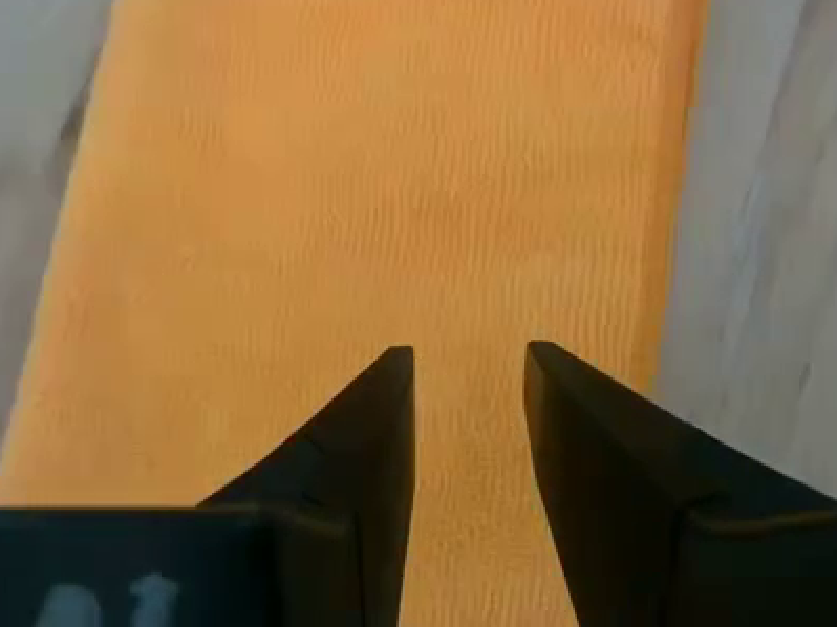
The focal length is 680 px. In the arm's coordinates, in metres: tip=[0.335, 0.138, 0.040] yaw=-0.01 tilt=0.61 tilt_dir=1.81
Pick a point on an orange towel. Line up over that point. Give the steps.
Orange towel: at (376, 177)
Spot straight below the gripper: (482, 387)
Error right in the image ≈ -0.023 m
Error up in the image ≈ 0.050 m
Image right, in the arm's axes = (cos(yaw), sin(yaw)) = (cos(-0.01), sin(-0.01)) = (1.000, -0.010)
Image up, in the arm's axes = (-sin(yaw), cos(yaw)) = (0.010, 1.000)
Move = error right × image right + error up × image up = -0.023 × (1.000, -0.010) + 0.050 × (0.010, 1.000) = (-0.022, 0.050) m
Goal = tip + move = (0.335, 0.138) + (-0.022, 0.050) = (0.313, 0.188) m
Distance to move = √((-0.022)² + 0.050²) = 0.055 m
Lined up already (within 0.02 m)? 0.055 ≥ 0.02, so no
